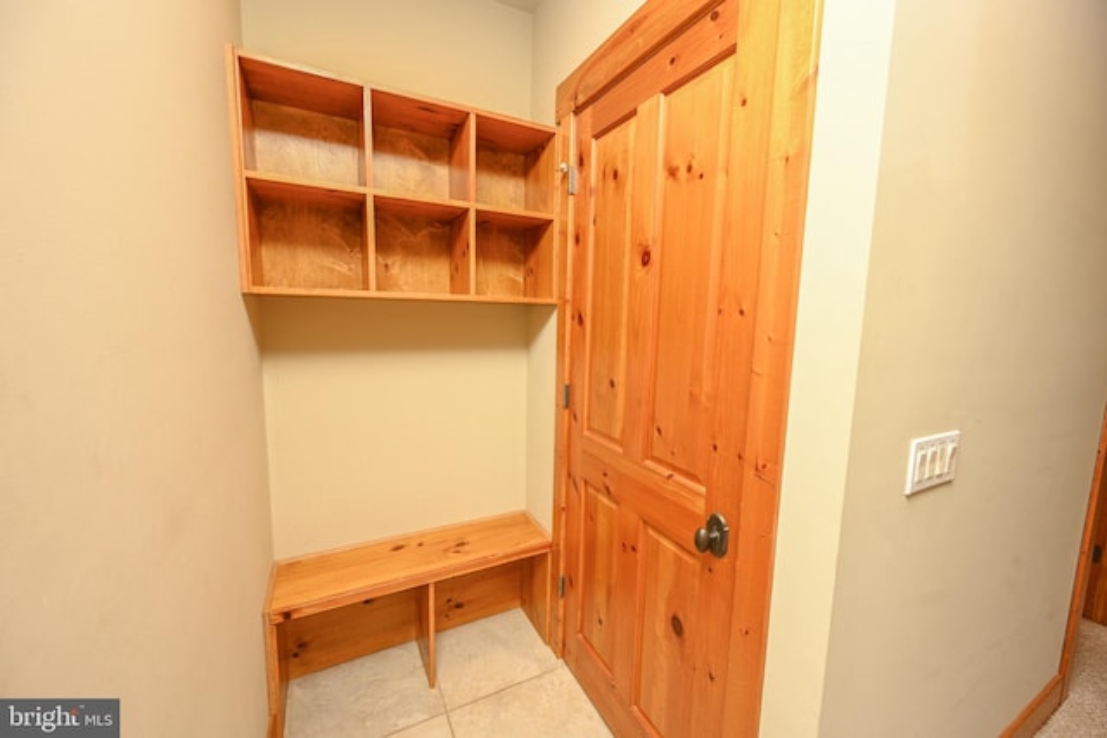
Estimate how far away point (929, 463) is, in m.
0.86
